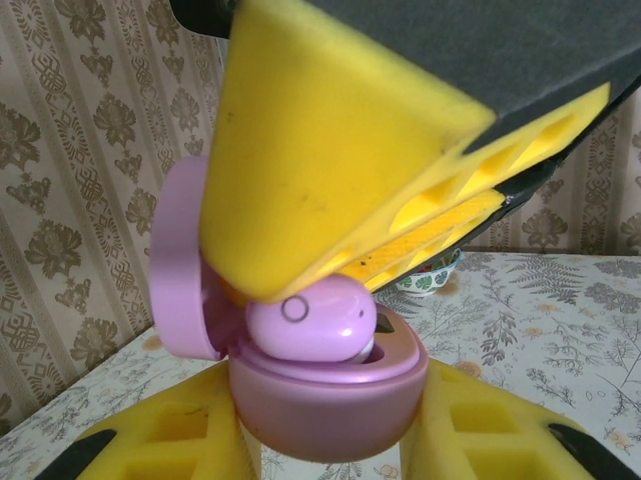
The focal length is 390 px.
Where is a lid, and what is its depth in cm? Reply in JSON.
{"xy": [196, 320], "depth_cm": 6.0}
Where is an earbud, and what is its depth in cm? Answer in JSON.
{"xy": [326, 324], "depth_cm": 6.0}
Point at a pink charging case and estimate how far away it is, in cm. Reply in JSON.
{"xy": [314, 412], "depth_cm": 6.0}
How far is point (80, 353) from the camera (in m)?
0.498
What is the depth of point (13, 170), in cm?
42.9
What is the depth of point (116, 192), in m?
0.546
